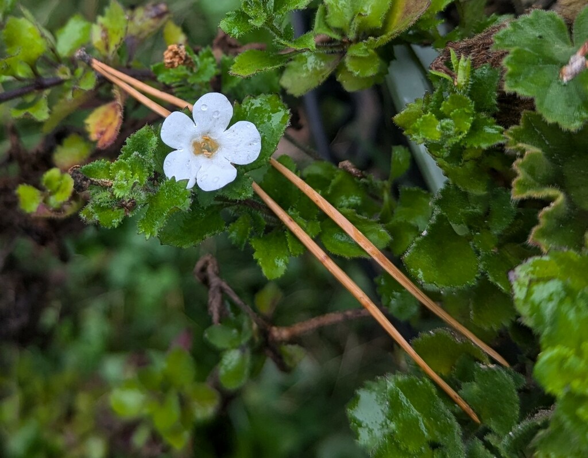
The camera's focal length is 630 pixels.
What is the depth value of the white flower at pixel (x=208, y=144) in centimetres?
approximately 11.9 centimetres
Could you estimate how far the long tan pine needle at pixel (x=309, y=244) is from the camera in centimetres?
approximately 13.0 centimetres
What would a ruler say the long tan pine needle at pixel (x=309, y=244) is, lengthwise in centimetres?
approximately 11.0 centimetres
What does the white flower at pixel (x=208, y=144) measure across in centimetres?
approximately 1.8 centimetres
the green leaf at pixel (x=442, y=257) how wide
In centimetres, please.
approximately 1.3 centimetres
